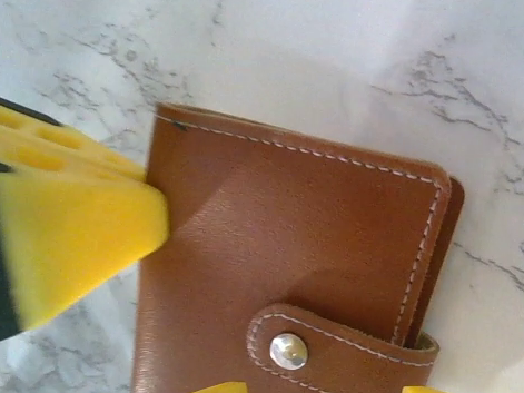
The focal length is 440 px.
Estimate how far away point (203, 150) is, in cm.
10.5
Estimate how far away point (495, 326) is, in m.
0.107
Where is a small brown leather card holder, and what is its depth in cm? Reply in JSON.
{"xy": [308, 238], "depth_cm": 10.4}
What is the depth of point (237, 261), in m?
0.111
